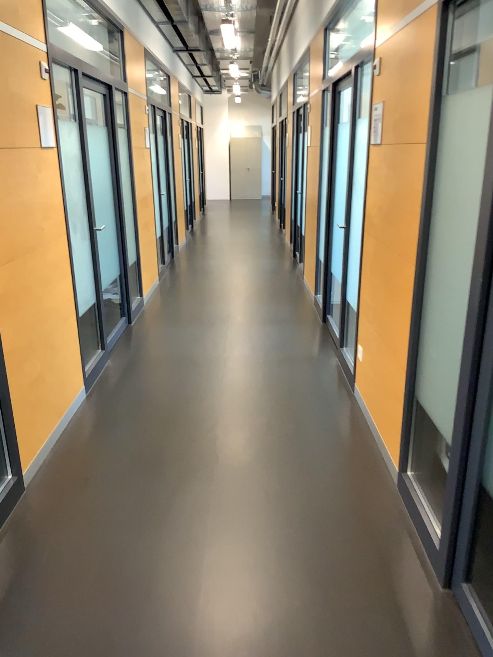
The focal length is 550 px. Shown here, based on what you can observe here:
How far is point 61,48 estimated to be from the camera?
3.10 metres

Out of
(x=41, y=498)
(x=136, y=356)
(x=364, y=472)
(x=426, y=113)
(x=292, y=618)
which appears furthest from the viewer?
(x=136, y=356)

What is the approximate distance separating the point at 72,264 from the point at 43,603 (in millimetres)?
1927

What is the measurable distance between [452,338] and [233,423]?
63.6 inches

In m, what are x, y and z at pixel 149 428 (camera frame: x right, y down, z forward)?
(-0.56, 0.63, 3.19)

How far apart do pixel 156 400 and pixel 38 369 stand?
957 mm

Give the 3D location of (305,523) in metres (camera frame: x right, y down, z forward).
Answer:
(0.26, 0.88, 2.38)

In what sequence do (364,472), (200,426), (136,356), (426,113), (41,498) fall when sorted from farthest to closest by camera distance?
(136,356), (200,426), (364,472), (41,498), (426,113)

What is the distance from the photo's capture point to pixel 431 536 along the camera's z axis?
2.23 metres

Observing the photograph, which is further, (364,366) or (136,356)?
(136,356)

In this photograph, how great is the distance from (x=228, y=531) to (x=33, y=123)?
2051 millimetres

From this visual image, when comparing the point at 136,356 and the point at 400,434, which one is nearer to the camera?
the point at 400,434

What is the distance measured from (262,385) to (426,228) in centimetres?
185

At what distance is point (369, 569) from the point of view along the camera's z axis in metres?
2.12

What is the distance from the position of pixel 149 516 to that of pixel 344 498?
90 centimetres

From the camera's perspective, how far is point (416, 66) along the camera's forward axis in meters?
2.34

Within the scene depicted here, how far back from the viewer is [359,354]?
337 centimetres

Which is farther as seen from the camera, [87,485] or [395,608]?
[87,485]

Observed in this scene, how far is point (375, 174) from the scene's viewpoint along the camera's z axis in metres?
3.08

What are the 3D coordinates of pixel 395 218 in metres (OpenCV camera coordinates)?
(0.74, -0.51, 2.71)

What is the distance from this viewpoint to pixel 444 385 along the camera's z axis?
2064mm

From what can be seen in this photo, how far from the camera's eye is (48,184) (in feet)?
9.32

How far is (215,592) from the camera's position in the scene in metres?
2.01
